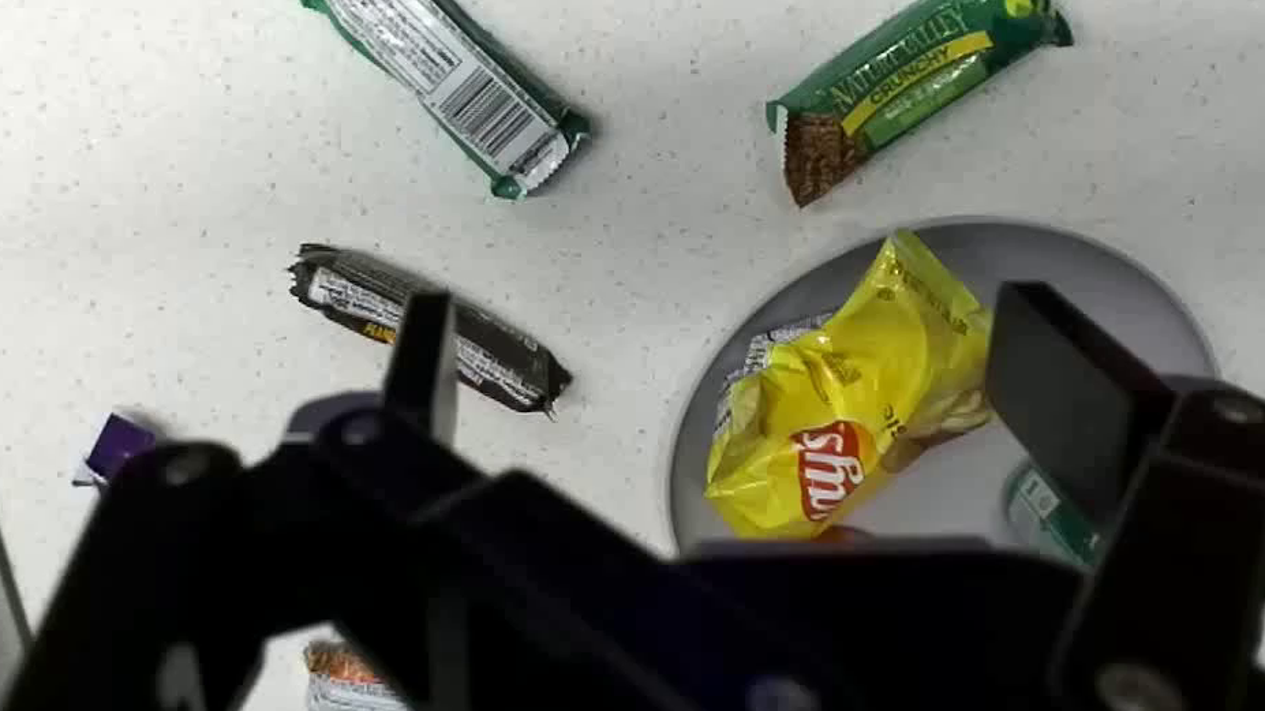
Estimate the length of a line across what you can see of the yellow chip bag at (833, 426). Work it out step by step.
Actual size ~ 14.9 cm
Edge pixels: (729, 523), (973, 296)
Size in the image = sqrt((973 - 729)**2 + (523 - 296)**2) = 333 px
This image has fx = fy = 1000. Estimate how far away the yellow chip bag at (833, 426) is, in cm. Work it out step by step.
Depth = focal length * actual size / size in the image = 1000 * 14.9 / 333 = 44.7 cm
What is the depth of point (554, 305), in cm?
45.7
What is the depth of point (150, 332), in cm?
46.1
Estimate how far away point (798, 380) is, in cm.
44.0
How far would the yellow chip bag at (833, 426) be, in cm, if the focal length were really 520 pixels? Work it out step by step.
Depth = focal length * actual size / size in the image = 520 * 14.9 / 333 = 23.3 cm
